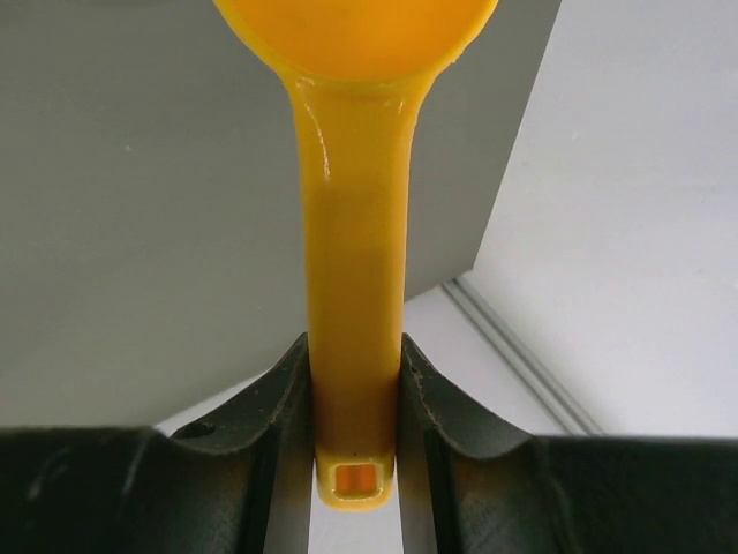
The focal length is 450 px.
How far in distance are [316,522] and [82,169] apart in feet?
1.426

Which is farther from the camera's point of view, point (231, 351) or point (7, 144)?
point (231, 351)

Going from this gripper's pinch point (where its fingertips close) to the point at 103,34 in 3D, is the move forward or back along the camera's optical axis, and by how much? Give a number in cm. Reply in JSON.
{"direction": "forward", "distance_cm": 8.5}

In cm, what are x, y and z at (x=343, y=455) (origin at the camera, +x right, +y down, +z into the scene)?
(-0.6, 4.4, 11.3)

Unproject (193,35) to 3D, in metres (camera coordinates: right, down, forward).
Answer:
(-0.101, -0.141, 0.256)

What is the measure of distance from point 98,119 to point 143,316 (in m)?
0.186

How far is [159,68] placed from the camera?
0.852 ft

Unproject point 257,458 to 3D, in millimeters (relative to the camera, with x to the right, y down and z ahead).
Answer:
(-14, 23, 57)

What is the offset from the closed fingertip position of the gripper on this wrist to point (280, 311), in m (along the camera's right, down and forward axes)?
(-0.093, 0.013, 0.346)

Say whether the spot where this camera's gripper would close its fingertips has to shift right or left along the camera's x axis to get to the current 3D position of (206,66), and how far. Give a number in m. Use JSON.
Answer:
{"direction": "left", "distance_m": 0.095}

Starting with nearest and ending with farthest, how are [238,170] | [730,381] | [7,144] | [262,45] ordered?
1. [262,45]
2. [7,144]
3. [238,170]
4. [730,381]

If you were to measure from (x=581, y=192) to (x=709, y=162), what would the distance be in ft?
0.401

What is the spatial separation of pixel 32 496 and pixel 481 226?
60.4cm

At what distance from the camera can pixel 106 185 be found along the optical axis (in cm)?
29.2

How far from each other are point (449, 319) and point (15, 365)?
52.3 centimetres

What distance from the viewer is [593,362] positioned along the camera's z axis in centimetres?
54.0

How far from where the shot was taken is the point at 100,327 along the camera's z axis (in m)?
0.374

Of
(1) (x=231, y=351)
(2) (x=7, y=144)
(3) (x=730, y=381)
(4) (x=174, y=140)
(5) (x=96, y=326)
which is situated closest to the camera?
(2) (x=7, y=144)

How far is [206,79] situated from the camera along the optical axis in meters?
0.278

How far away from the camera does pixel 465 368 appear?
63.9 cm

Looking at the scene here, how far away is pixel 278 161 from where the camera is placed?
1.152 ft

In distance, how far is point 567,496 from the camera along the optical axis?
3.1 cm

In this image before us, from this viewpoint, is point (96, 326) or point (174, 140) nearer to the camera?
point (174, 140)

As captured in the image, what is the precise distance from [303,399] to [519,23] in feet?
1.322

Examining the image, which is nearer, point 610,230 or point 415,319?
point 610,230

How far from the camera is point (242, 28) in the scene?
0.249ft

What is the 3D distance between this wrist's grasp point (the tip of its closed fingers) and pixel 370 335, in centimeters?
4.9
